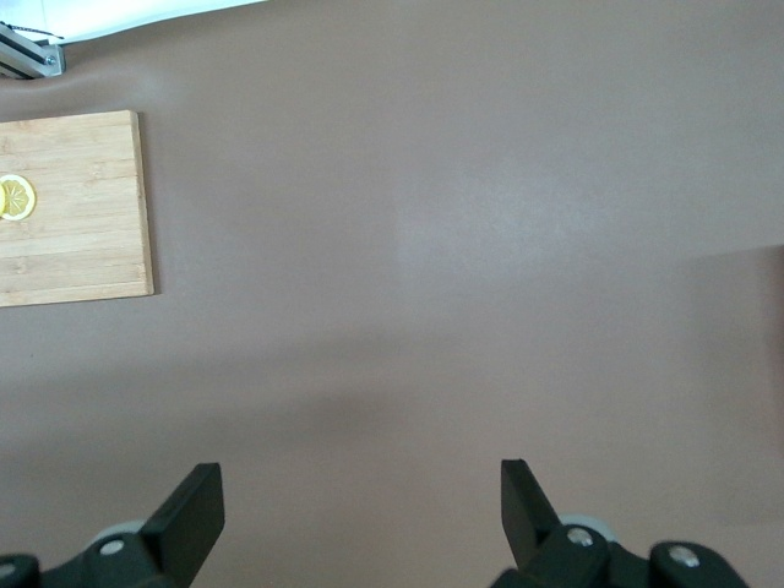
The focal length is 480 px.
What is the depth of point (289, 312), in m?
0.612
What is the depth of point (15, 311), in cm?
63.7
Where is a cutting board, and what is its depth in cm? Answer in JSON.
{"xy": [80, 248], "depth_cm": 61.1}
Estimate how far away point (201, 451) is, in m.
0.628
